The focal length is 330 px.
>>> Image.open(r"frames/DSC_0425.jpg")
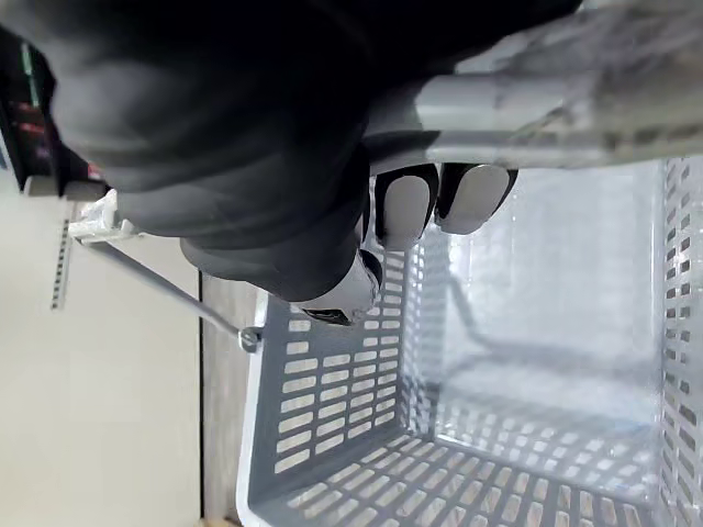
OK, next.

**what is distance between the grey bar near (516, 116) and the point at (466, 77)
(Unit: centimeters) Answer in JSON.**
{"answer_cm": 1.2}

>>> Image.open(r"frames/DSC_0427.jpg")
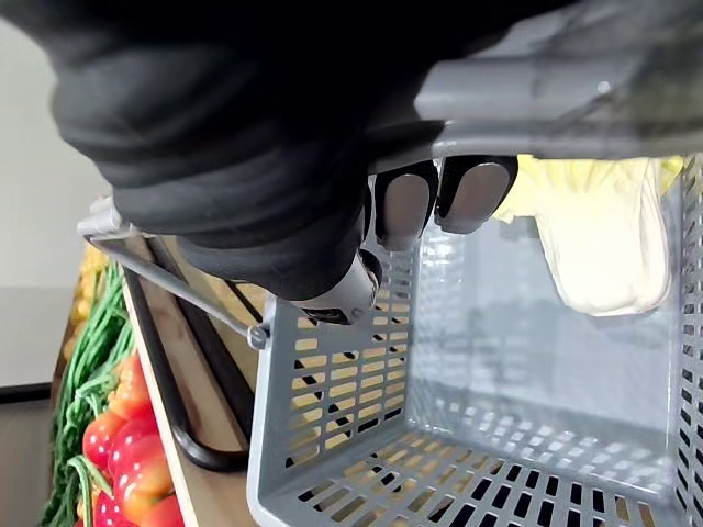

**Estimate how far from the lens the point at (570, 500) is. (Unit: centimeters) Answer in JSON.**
{"answer_cm": 23.1}

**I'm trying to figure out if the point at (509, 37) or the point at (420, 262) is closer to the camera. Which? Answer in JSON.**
{"answer": "point at (509, 37)"}

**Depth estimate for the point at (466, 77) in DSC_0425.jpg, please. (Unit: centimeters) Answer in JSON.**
{"answer_cm": 6.3}

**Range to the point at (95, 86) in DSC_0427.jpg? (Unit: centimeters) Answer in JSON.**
{"answer_cm": 4.1}

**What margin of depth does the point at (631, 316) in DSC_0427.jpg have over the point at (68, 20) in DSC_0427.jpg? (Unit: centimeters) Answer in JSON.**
{"answer_cm": 21.2}

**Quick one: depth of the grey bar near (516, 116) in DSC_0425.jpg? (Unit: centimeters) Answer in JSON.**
{"answer_cm": 6.5}

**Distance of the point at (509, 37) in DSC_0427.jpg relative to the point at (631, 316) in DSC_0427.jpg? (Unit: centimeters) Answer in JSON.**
{"answer_cm": 27.0}

